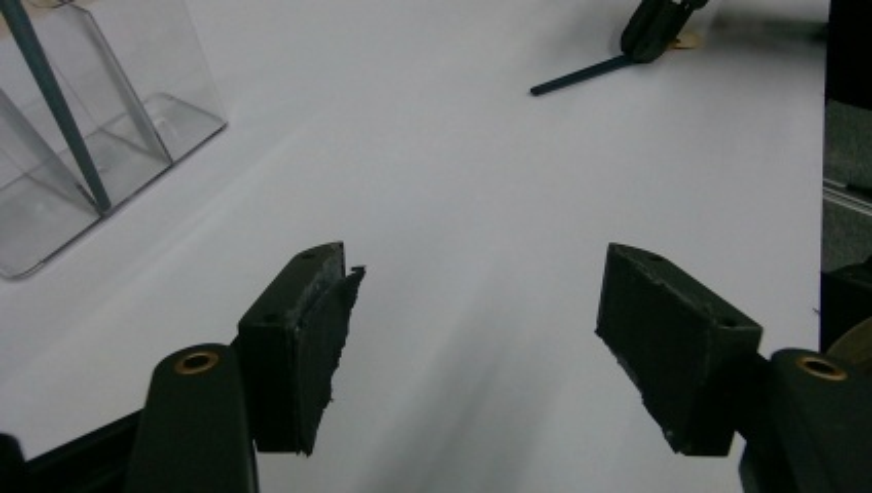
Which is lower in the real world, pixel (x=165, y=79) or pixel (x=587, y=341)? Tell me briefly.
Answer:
Of pixel (x=165, y=79) and pixel (x=587, y=341), pixel (x=587, y=341) is lower.
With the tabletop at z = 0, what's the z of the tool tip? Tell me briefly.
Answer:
To bring its tips level with the tabletop, the hand must descend 7.6 cm.
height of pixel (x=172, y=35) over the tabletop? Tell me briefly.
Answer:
Relative to the tabletop, the height of pixel (x=172, y=35) is 6.1 cm.
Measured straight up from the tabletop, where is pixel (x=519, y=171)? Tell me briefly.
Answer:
Relative to the tabletop, the height of pixel (x=519, y=171) is 0.0 cm.
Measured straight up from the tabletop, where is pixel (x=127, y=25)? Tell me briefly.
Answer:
Measured up from the tabletop, pixel (x=127, y=25) is at 7.2 cm.
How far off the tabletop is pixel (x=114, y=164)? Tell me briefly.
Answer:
Relative to the tabletop, the height of pixel (x=114, y=164) is 2.2 cm.
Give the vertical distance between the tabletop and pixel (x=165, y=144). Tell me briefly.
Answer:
Relative to the tabletop, the height of pixel (x=165, y=144) is 1.6 cm.
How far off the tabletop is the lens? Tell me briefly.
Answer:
The camera is 17.1 cm above the tabletop.
